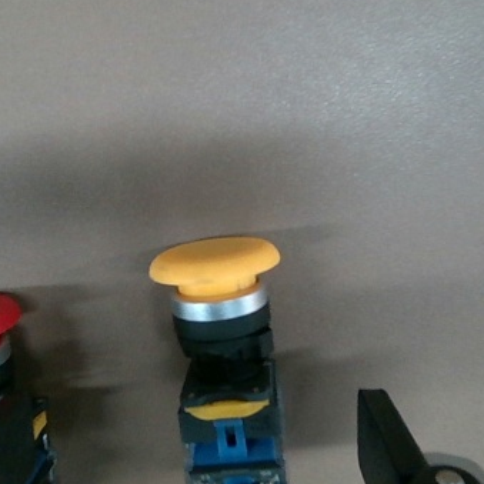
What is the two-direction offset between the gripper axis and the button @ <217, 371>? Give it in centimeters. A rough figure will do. right: 1 centimetre and up: 1 centimetre
